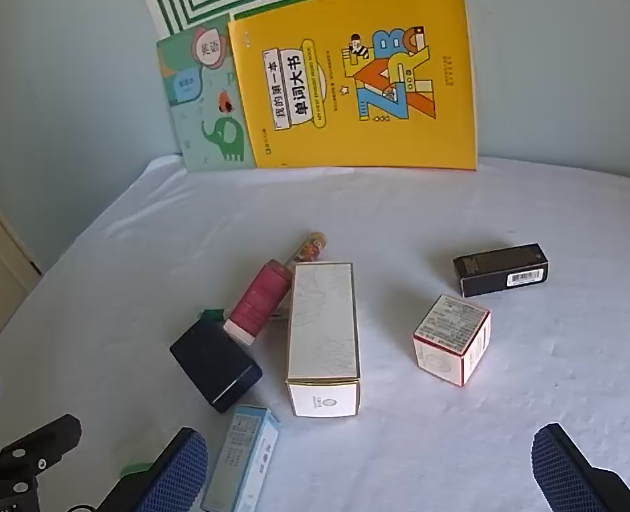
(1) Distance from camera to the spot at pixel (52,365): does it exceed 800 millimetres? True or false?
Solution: False
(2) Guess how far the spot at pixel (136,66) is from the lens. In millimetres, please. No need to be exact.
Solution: 676
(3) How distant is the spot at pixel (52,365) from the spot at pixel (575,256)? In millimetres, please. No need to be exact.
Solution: 611
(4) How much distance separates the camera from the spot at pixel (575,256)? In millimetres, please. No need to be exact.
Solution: 321
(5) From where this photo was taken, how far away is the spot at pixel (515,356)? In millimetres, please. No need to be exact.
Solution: 267
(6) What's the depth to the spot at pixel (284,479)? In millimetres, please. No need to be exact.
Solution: 250
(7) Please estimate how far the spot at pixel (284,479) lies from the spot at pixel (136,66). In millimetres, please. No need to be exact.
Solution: 755
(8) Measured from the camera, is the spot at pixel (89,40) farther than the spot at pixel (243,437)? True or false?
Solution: True
